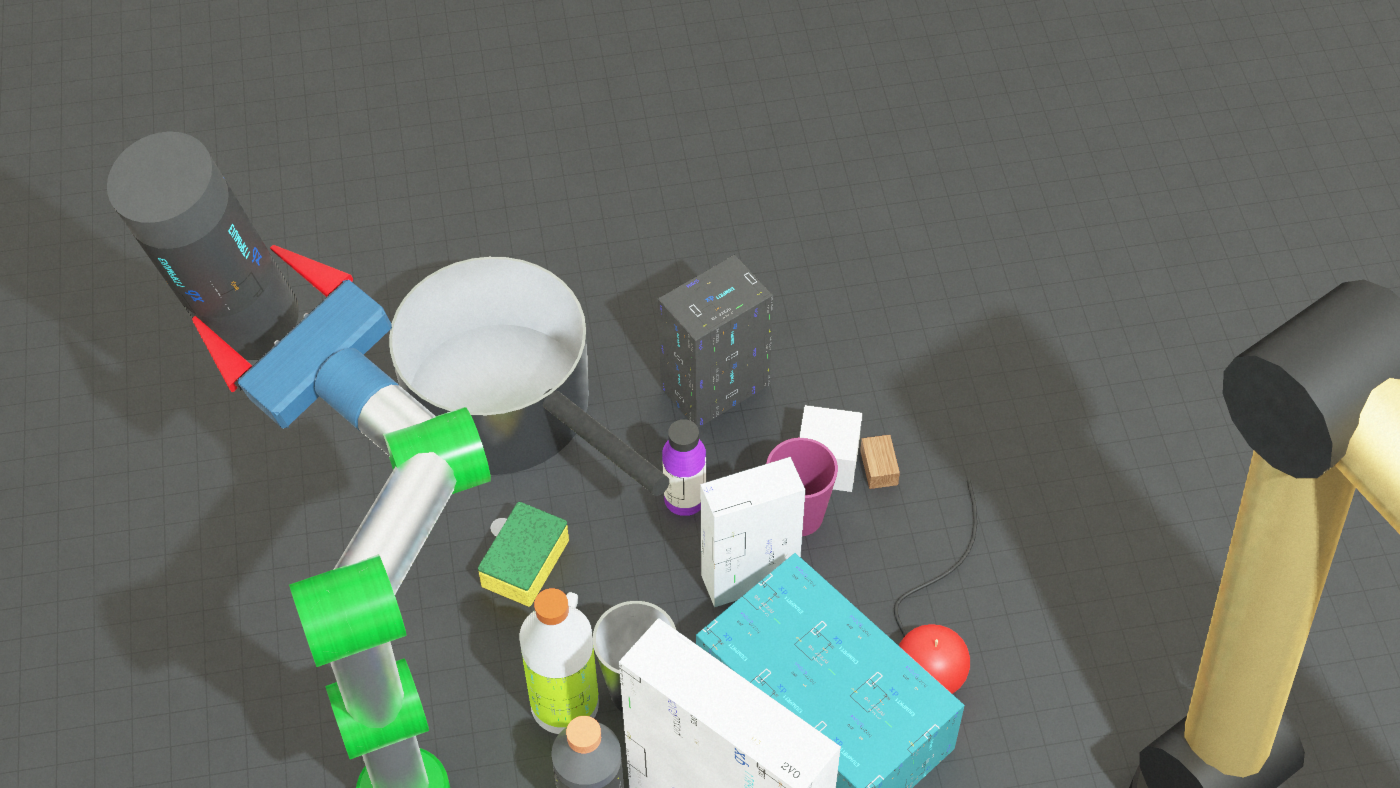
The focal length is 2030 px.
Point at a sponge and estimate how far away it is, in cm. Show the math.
Pixel: (523, 553)
Edges: (500, 593), (547, 513)
Size in the image = √((547 − 500)² + (593 − 513)²) = 93 px
Physical size ≈ 9.3 cm
Depth = focal length × physical size ÷ size in the image = 2030 × 9.3 ÷ 93 = 203.0 cm
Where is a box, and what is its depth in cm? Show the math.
Pixel: (837, 676)
Edges: (748, 591), (927, 773)
Size in the image = √((927 − 748)² + (773 − 591)²) = 255 px
Physical size ≈ 23.6 cm
Depth = focal length × physical size ÷ size in the image = 2030 × 23.6 ÷ 255 = 187.9 cm
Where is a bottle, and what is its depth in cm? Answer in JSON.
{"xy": [684, 468], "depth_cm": 200.4}
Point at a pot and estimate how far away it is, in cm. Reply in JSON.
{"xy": [506, 362], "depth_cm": 218.1}
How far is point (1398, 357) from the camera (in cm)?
133.9
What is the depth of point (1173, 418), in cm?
214.0
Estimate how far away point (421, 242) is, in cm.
228.0
